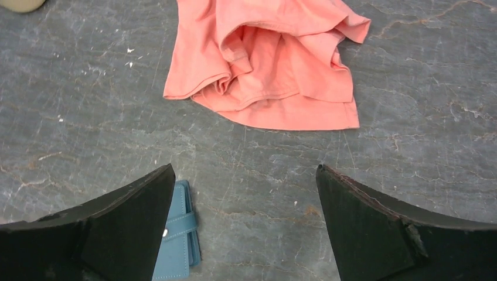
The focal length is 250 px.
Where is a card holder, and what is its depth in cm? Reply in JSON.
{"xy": [178, 257], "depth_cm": 28.6}
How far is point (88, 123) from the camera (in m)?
0.361
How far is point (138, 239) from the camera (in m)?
0.101
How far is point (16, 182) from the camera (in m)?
0.347
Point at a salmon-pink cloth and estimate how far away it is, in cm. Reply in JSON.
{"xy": [258, 67], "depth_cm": 32.6}
